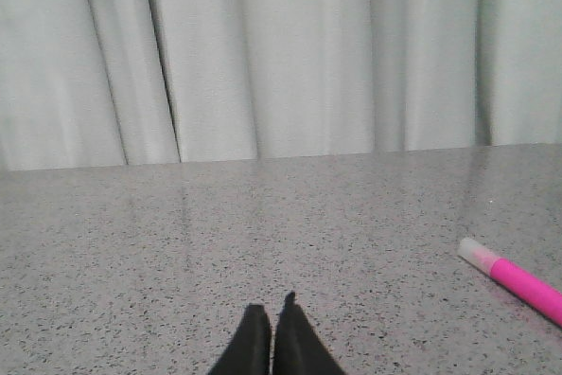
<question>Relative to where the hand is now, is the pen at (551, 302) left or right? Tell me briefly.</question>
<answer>Right, I think.</answer>
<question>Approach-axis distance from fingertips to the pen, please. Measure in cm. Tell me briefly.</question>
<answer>Looks like 13.1cm.</answer>
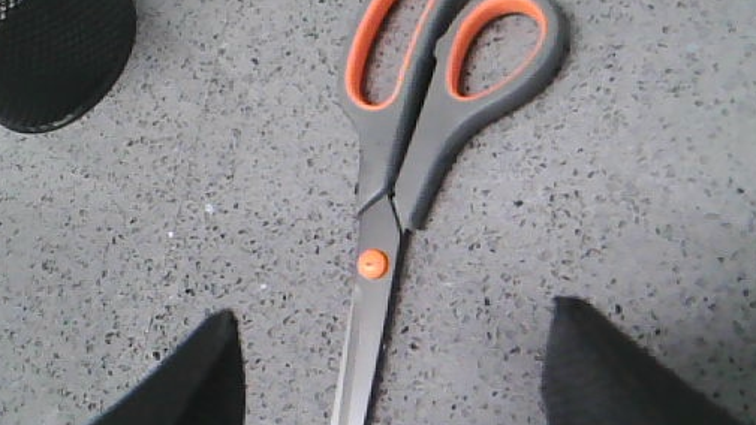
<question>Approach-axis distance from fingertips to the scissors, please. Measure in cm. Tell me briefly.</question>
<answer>Looks like 14.4cm.</answer>
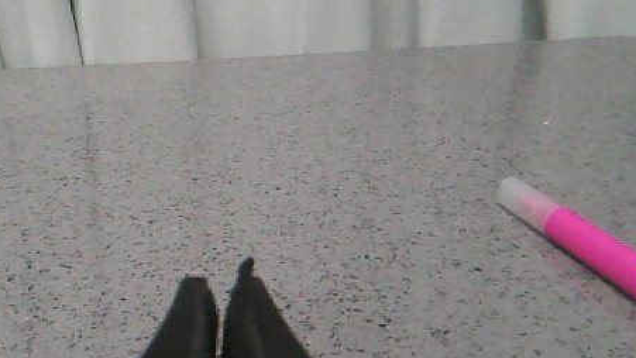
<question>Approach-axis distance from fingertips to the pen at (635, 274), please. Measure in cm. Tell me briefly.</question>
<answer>Looks like 13.1cm.</answer>
